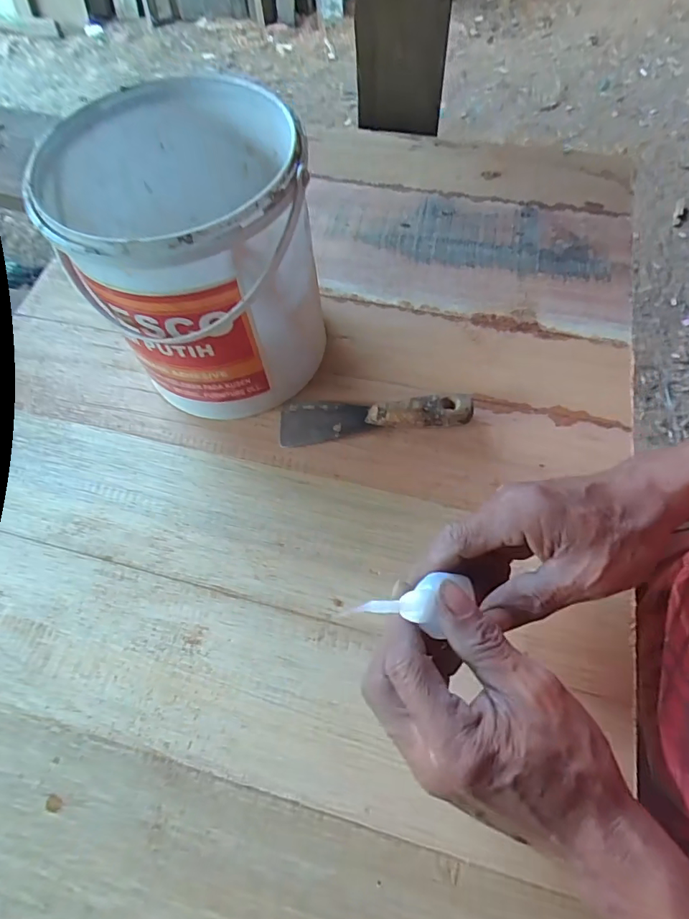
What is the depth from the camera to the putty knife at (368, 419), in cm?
43.6
